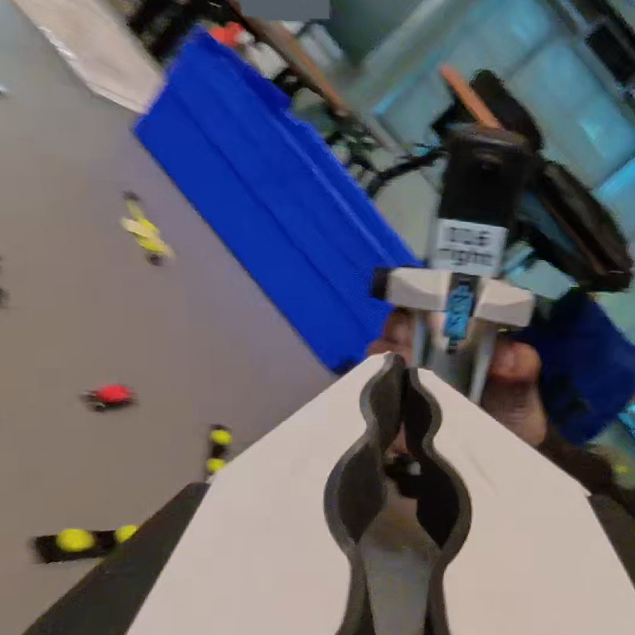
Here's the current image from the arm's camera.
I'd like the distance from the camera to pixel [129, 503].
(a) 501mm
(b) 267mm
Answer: (b)
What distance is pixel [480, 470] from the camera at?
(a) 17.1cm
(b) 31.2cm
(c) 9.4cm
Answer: (c)
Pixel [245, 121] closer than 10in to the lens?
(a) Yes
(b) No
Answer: (b)
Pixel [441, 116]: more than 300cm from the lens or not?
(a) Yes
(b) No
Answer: (b)
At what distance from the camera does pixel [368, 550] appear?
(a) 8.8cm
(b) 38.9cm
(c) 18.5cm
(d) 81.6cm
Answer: (b)
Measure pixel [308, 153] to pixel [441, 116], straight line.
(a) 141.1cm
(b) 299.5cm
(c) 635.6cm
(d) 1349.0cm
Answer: (a)
